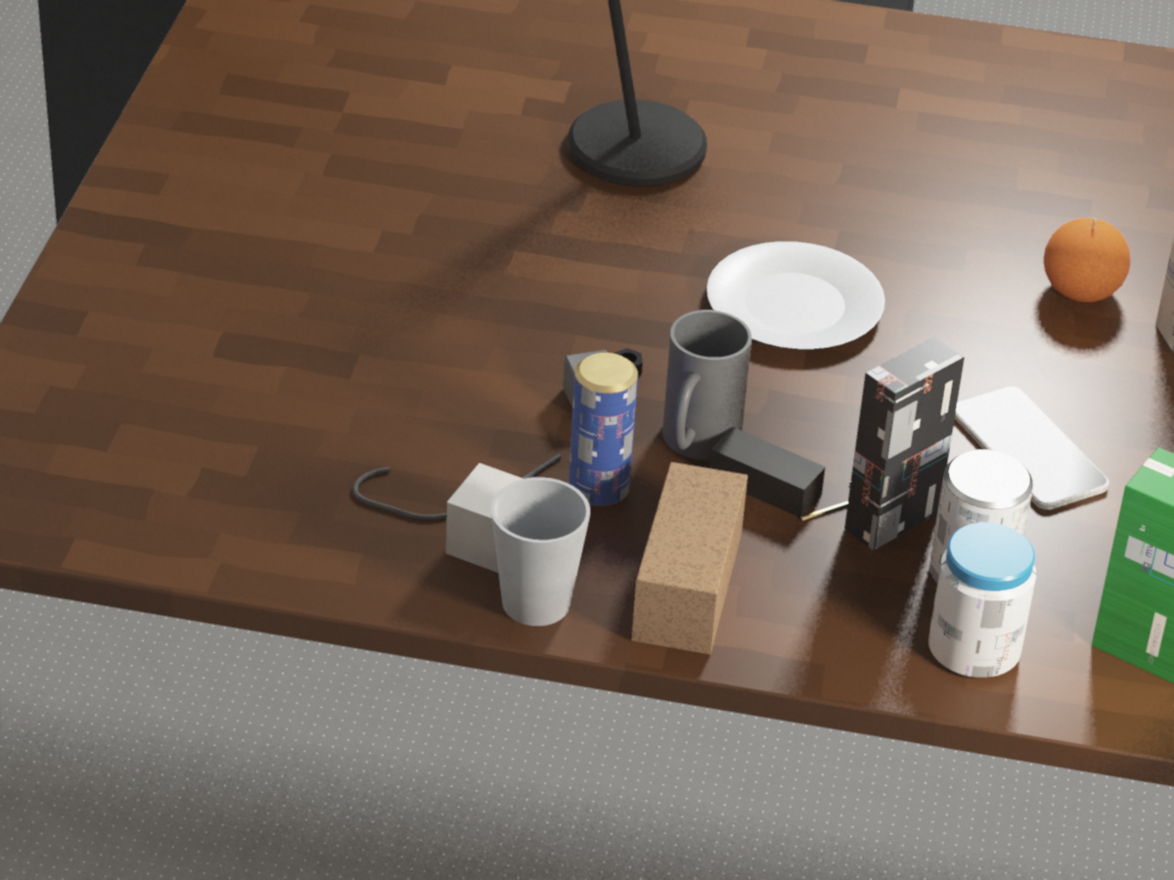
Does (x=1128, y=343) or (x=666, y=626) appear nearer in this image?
(x=666, y=626)

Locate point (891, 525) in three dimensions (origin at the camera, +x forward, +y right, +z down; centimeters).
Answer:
(254.2, 26.1, 7.3)

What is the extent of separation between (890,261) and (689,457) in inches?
14.44

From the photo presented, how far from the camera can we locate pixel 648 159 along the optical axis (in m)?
2.95

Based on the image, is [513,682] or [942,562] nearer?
[942,562]

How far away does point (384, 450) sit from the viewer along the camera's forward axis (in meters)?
2.62

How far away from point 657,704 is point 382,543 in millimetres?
1203

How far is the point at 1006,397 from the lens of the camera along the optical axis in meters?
2.70

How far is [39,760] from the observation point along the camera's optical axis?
3.55m

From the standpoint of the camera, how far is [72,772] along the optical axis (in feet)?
11.61

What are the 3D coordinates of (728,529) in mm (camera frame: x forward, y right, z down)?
(2453, 117, 74)

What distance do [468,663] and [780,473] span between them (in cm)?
32.9

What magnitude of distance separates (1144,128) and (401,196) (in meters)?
0.78

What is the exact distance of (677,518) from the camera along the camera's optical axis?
246.0 centimetres

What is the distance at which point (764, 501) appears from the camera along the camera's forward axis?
2.59 meters

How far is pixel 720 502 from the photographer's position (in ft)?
8.13
